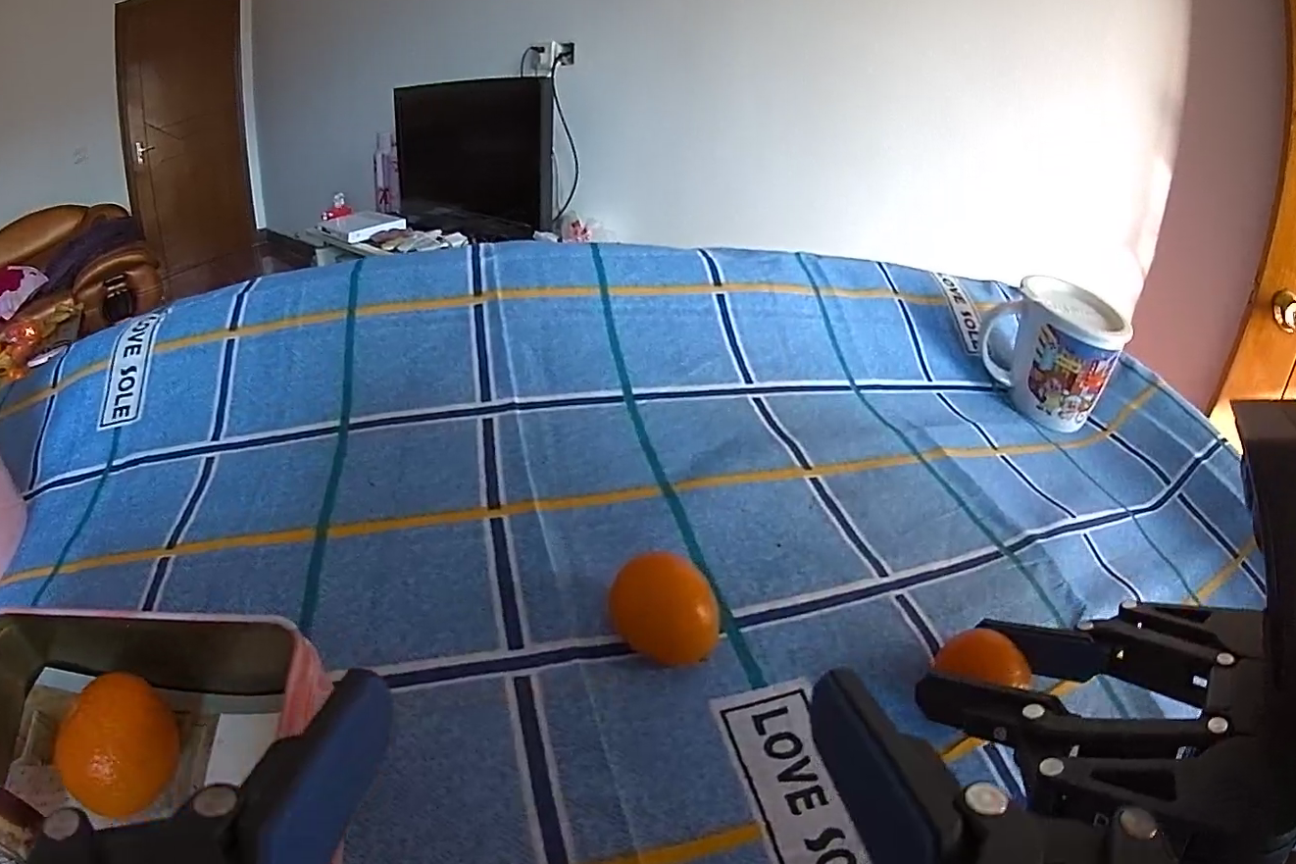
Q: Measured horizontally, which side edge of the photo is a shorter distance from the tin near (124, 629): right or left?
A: left
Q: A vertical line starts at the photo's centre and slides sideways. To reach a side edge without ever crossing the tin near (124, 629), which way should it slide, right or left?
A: right
